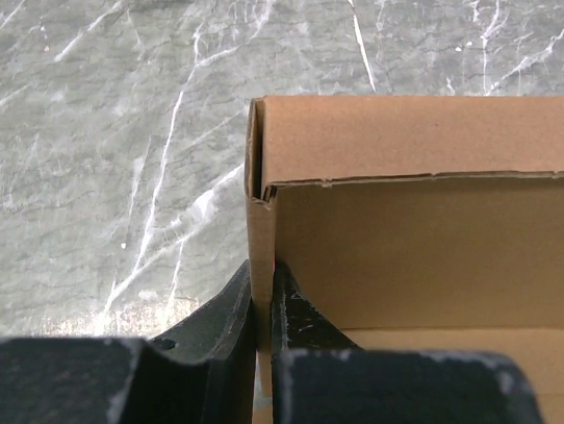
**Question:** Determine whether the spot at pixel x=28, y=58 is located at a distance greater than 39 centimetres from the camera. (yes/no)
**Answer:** No

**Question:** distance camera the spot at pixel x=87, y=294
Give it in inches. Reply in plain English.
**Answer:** The spot at pixel x=87, y=294 has a depth from the camera of 7.9 inches.

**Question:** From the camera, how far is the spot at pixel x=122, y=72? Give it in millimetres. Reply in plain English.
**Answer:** From the lens, the spot at pixel x=122, y=72 is about 249 millimetres away.

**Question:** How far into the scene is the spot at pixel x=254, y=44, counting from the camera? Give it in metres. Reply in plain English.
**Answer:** From where the picture was taken, the spot at pixel x=254, y=44 is about 0.266 metres away.

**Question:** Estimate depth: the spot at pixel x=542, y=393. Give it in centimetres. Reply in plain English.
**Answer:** The distance between the lens and the spot at pixel x=542, y=393 is 18.4 centimetres.

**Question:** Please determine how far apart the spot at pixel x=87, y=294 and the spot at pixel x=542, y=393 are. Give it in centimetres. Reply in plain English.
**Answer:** The straight-line distance between the spot at pixel x=87, y=294 and the spot at pixel x=542, y=393 is 22.2 centimetres.

